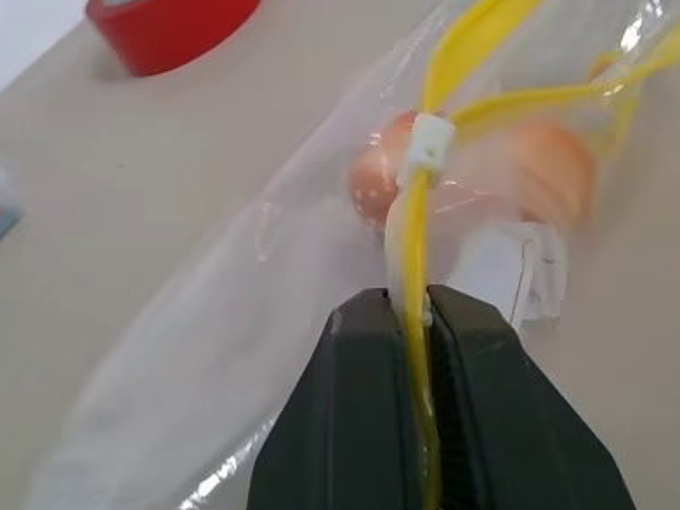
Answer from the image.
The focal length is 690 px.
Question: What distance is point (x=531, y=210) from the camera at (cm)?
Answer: about 18.4 centimetres

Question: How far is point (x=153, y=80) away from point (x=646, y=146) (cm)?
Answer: about 30.5 centimetres

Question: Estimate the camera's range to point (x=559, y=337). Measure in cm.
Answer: about 17.3 centimetres

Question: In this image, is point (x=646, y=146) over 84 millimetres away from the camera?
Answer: yes

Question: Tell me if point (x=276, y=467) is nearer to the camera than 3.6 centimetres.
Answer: no

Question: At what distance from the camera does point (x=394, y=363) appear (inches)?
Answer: about 2.9 inches

